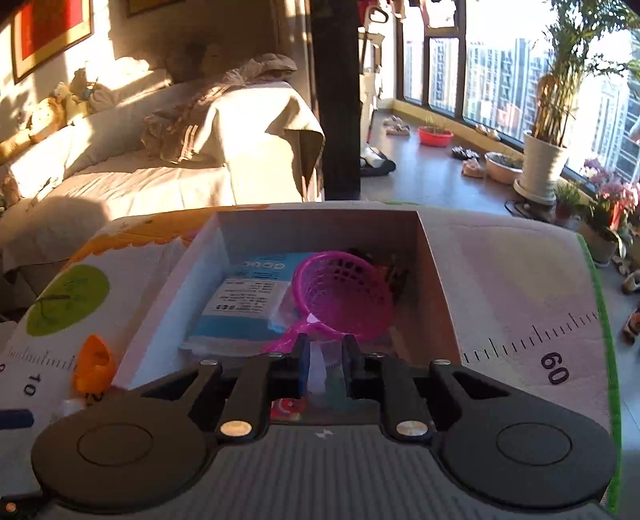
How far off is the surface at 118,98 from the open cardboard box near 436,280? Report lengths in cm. About 159.9 centimeters.
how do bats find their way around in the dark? most bats use echolocation, making high-pitched sounds and listening for the echoes.
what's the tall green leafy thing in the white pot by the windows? it's a potted plant.
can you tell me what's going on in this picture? a black gripper is held over an open box with a pink plastic basket and a blue and white packet in it, in a sunny room with a couch, plants and big windows.
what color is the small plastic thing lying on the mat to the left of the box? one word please orange
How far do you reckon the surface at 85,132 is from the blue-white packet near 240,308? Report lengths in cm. I get 161.0 centimeters.
